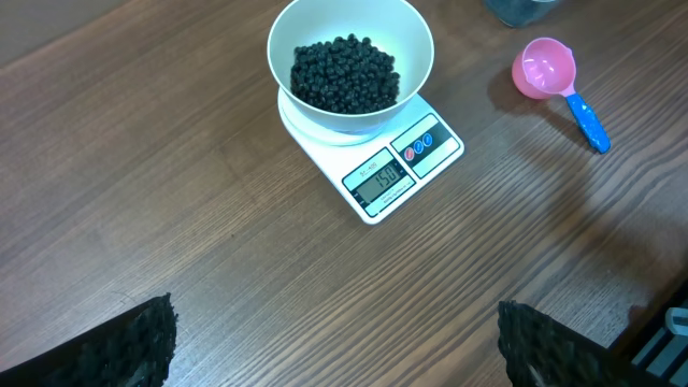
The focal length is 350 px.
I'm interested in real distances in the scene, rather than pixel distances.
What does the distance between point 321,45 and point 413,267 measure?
0.273 meters

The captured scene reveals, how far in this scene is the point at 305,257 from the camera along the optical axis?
0.382 m

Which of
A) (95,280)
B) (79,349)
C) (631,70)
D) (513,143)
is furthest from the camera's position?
(631,70)

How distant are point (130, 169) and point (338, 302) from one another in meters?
0.291

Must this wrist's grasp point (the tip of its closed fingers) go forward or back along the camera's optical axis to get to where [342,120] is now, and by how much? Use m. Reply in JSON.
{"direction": "forward", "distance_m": 0.235}

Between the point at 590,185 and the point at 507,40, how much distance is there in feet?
0.735

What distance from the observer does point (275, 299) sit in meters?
0.368

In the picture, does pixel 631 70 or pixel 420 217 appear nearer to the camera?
pixel 420 217

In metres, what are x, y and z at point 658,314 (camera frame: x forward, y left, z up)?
(0.370, -0.336, -0.128)

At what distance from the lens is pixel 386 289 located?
0.373m

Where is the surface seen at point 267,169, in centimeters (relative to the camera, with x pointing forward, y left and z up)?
(41.5, 9.2, 3.0)

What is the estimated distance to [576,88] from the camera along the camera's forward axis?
45.6cm

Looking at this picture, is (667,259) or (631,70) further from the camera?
(631,70)

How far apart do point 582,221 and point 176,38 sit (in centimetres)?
56.7

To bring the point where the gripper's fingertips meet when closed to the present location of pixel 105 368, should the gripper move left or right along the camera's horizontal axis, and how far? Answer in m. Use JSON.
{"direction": "left", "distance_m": 0.047}

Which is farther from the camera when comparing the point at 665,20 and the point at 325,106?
the point at 665,20

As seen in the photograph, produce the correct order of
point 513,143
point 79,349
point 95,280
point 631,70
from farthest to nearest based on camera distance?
point 631,70 → point 513,143 → point 95,280 → point 79,349

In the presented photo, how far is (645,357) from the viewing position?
1.154 feet

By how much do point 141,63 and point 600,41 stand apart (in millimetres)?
630

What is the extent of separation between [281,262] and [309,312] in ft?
0.198

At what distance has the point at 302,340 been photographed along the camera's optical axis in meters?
0.356

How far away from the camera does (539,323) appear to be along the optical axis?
8.2 centimetres

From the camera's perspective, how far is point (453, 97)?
0.450 m

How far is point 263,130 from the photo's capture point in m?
0.431

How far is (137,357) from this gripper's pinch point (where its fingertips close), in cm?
5.0

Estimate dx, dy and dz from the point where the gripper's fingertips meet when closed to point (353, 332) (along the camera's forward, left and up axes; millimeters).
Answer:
(264, -9, -109)

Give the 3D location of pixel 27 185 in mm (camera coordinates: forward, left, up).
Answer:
(405, 373, 11)
